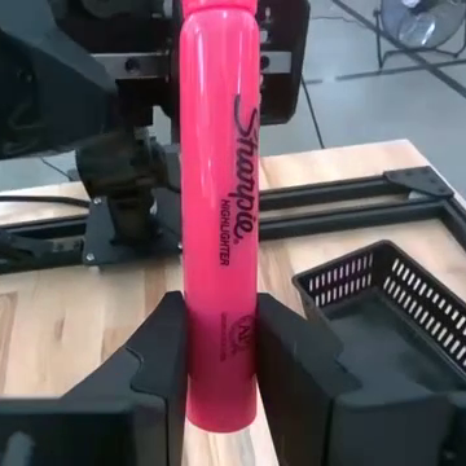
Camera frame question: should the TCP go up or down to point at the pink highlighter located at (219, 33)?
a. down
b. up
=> b
